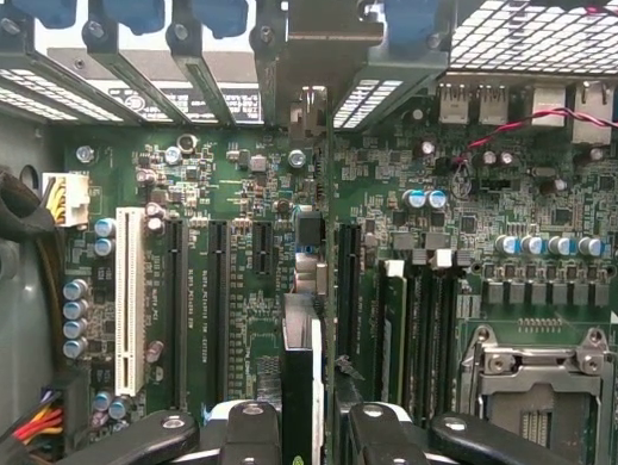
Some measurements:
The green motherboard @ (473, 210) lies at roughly 22.9 cm from the camera.
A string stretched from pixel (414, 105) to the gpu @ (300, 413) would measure 14.8 cm.
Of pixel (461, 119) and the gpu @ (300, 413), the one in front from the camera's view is the gpu @ (300, 413).
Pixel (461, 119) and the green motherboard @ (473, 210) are 4.5 cm apart.
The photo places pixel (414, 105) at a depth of 21.4 cm.
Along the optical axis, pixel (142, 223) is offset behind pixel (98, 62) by 9.5 cm.
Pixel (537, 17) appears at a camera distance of 13.5 cm.
